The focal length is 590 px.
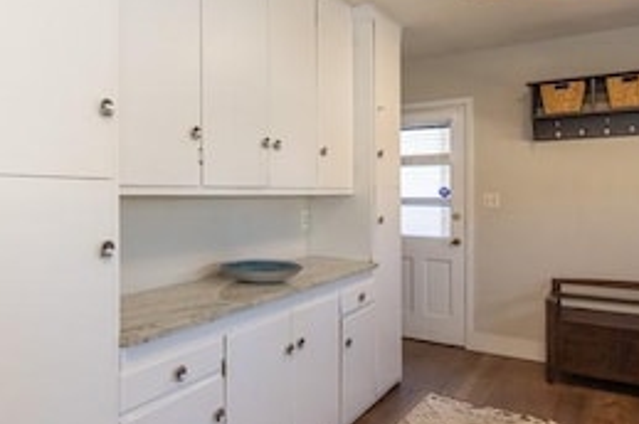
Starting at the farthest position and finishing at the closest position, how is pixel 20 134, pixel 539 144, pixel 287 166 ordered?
pixel 539 144 > pixel 287 166 > pixel 20 134

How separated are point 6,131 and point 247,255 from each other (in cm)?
204

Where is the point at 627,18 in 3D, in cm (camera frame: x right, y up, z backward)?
(183, 123, -434)

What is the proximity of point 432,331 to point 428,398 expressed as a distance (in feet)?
4.56

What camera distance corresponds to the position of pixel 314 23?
121 inches

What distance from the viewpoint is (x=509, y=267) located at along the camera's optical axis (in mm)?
4911

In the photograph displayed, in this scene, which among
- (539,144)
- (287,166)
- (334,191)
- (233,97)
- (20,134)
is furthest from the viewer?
(539,144)

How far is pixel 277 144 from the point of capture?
2.70 metres

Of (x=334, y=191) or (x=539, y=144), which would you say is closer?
(x=334, y=191)

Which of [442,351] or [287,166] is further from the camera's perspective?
[442,351]

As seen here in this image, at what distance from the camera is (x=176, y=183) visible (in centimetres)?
203

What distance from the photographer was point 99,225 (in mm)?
1448

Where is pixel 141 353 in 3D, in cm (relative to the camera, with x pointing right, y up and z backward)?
(-53, -41, -163)

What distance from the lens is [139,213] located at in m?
2.42

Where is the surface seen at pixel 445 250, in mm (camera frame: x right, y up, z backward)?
(899, -310, -5103)

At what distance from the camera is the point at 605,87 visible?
14.8 ft

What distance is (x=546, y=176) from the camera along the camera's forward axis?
478 centimetres

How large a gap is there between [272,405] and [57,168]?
4.67ft

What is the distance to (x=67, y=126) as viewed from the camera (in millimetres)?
1348

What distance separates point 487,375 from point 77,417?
3467 millimetres

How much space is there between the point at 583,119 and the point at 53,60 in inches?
161

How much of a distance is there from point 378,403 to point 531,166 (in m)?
2.21

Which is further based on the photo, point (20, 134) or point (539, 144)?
point (539, 144)
